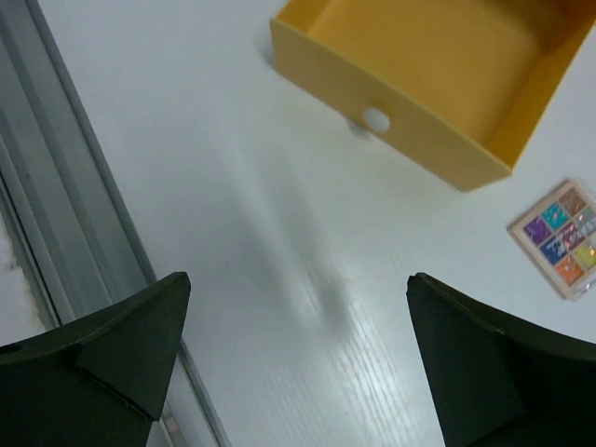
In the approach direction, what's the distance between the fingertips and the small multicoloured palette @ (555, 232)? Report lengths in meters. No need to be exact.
0.10 m
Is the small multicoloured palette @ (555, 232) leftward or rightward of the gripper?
Right
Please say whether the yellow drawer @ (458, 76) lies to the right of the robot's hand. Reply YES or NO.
YES
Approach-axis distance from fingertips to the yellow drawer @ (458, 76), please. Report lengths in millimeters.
208 mm
